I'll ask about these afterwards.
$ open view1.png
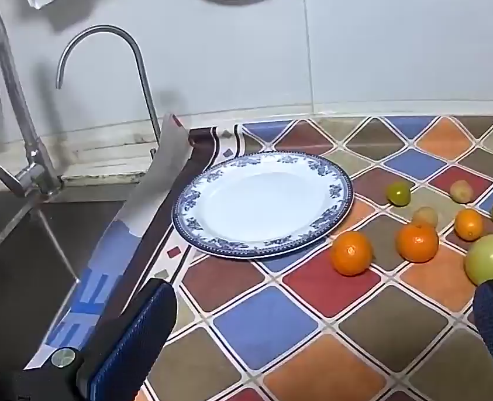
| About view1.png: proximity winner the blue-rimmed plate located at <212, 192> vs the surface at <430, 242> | the surface at <430, 242> |
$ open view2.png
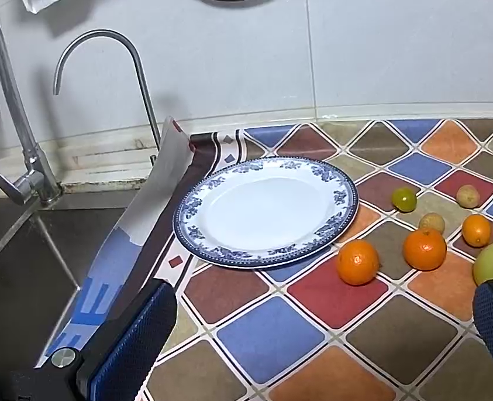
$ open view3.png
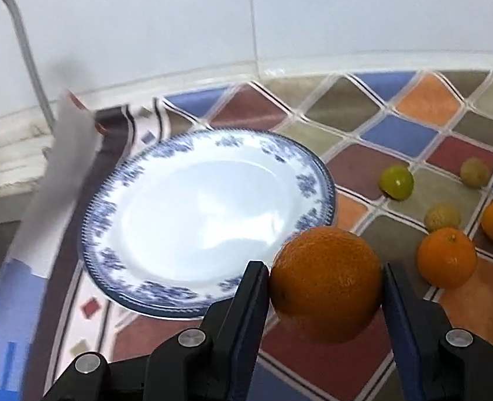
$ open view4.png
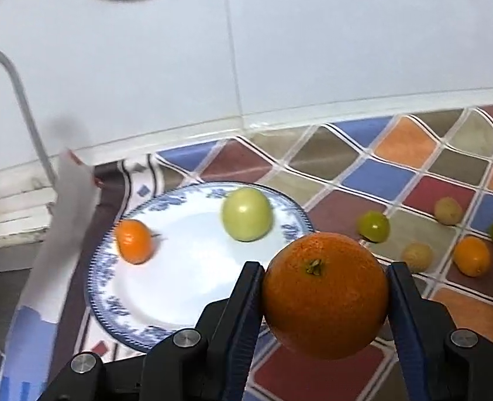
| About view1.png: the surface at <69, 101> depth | 60.8 cm |
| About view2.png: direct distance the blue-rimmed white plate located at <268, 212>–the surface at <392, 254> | 15.5 cm |
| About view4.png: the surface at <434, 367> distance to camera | 6.5 cm |
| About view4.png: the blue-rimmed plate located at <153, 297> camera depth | 29.6 cm |
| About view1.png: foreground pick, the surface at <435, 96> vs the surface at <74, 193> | the surface at <435, 96> |
